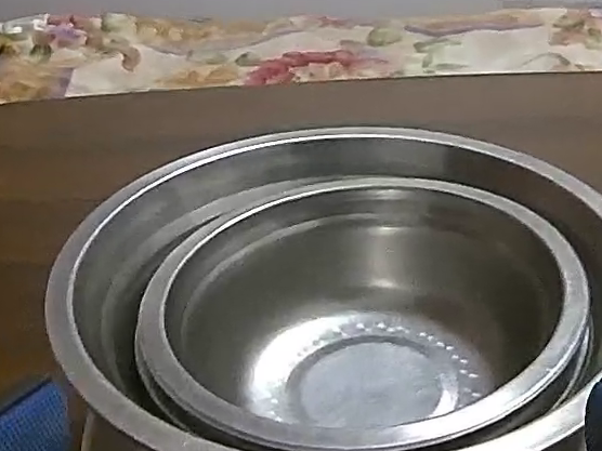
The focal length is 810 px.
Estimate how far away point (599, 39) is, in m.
1.496
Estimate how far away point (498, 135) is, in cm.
48.4
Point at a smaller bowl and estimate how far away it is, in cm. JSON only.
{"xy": [339, 318], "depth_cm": 28.4}
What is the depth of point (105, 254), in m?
0.256
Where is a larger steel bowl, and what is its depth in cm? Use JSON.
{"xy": [110, 255], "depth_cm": 25.7}
